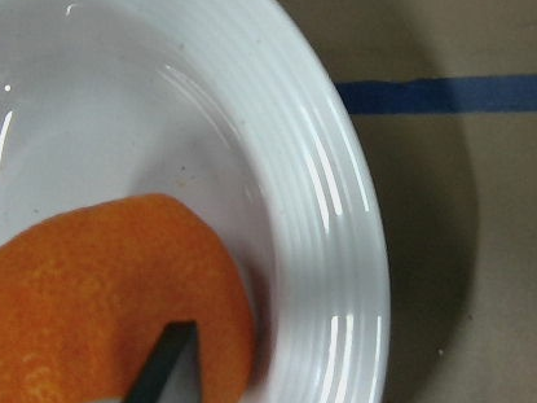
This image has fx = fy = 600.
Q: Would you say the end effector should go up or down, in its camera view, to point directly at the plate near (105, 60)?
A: up
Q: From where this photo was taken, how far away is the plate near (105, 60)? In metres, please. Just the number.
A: 0.189
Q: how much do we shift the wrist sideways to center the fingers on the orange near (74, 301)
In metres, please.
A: 0.072 to the left
